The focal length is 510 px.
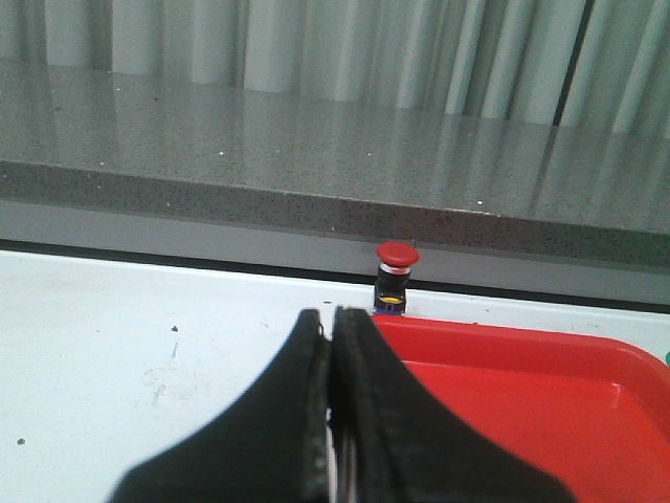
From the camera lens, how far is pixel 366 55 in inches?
42.48

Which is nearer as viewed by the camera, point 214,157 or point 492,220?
point 492,220

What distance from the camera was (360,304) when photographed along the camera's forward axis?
520mm

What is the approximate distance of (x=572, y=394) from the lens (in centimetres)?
42.3

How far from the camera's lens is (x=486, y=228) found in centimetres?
53.5

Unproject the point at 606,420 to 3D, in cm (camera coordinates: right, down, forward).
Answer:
(20.8, 14.8, 39.7)

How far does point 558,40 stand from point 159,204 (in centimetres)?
90.2

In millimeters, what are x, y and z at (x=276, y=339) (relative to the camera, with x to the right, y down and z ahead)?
(-52, 97, 449)

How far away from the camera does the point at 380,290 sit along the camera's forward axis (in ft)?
1.548

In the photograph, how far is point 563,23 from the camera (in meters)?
1.046

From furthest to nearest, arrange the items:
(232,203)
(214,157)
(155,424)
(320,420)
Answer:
(214,157) > (232,203) > (155,424) > (320,420)

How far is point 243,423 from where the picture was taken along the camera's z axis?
0.237 feet

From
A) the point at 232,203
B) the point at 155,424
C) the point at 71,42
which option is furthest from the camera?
the point at 71,42

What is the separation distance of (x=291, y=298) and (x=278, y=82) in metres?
0.689

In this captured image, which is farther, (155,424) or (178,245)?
(178,245)

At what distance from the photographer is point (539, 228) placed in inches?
21.08

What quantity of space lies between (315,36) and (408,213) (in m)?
0.670

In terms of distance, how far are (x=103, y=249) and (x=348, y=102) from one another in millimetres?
677

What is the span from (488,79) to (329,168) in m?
0.641

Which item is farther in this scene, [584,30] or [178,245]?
[584,30]

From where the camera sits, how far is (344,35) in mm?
1039

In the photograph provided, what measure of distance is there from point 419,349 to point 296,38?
2.675 feet

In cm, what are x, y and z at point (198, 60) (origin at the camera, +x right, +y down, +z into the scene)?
(-28.7, -35.0, 107.5)
